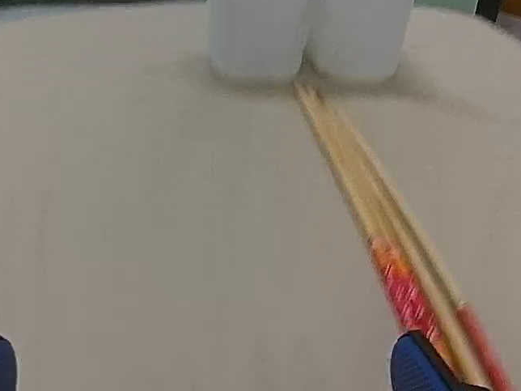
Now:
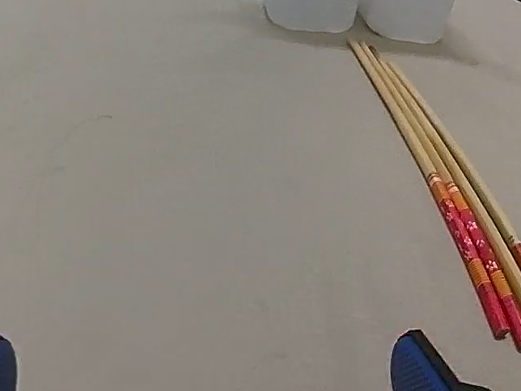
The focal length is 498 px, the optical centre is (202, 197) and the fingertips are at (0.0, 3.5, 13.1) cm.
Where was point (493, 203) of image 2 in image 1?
[438, 263]
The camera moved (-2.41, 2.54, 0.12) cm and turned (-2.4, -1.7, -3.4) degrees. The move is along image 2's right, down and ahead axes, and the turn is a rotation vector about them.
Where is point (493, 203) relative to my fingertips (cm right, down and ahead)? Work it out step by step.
Same point in image 1: (438, 263)
Lens distortion: too large to triangulate
Estimated depth ≈ 20.8 cm
Right of the camera ≈ 13.8 cm
Down from the camera ≈ 0.3 cm
Offset = (right, down, depth) − fingertips = (13.8, 0.3, 20.8) − (0.0, 3.5, 13.1) = (13.8, -3.2, 7.7) cm
If I closed now, would that point be between the fingertips? no
